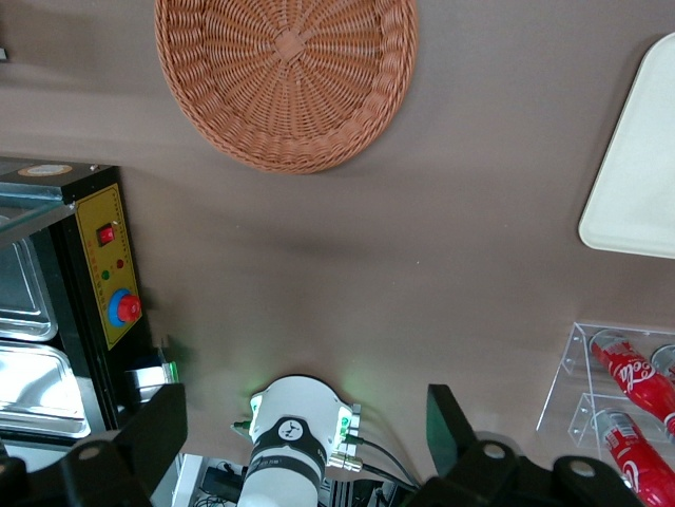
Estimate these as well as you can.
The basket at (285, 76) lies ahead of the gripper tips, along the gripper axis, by 15.2 inches.
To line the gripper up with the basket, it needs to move 2.1 inches left.
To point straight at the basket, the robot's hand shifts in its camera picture up.
